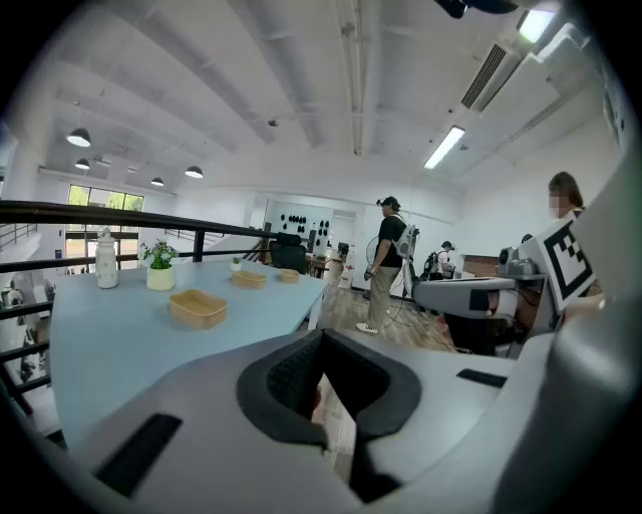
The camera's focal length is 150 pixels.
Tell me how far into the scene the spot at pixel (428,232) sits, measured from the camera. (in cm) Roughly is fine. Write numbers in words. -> three hundred forty-six centimetres
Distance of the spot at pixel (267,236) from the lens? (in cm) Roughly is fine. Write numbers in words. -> one hundred eighty-four centimetres
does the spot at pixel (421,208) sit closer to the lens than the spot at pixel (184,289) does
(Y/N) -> N
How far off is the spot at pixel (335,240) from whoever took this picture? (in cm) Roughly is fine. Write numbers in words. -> five hundred fifty-eight centimetres
